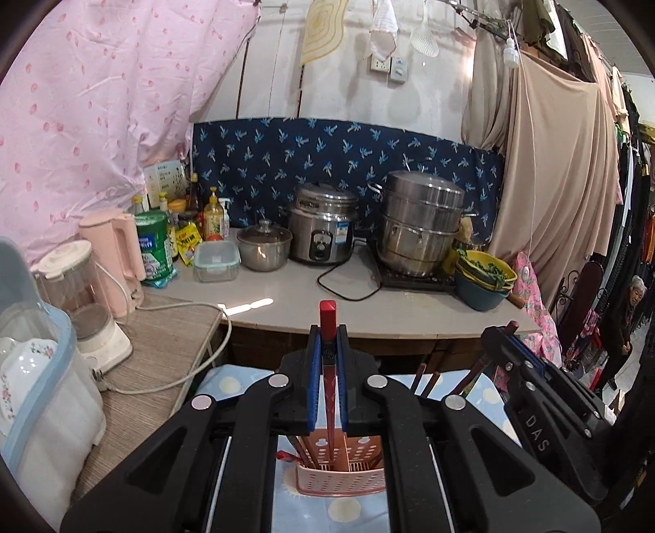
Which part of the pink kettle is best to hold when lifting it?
Its handle
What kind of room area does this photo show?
A home kitchen area
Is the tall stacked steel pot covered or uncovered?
Covered with a lid
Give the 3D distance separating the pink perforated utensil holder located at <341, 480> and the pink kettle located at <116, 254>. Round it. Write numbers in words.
sixty centimetres
